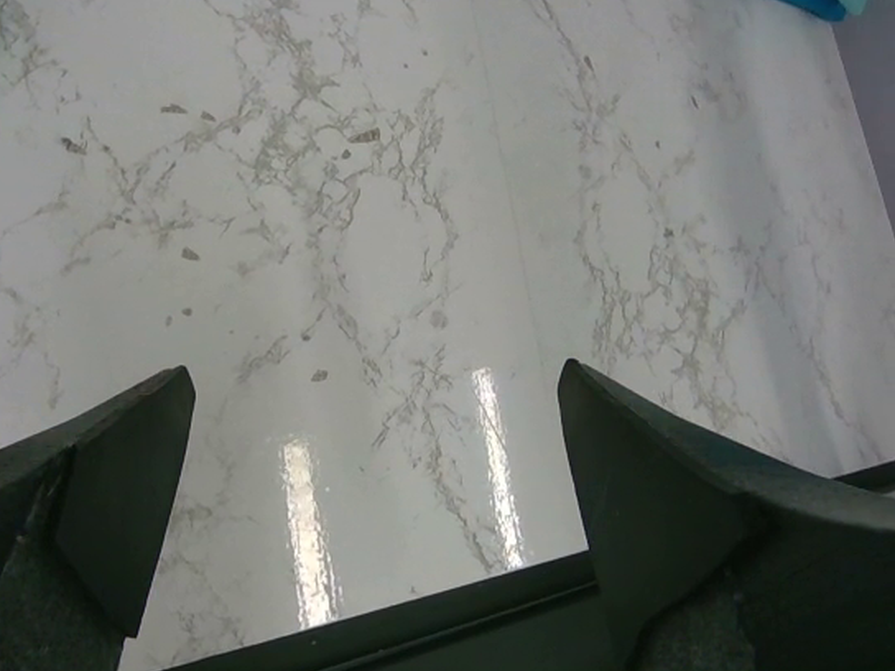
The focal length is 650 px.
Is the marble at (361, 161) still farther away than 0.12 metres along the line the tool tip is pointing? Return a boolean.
True
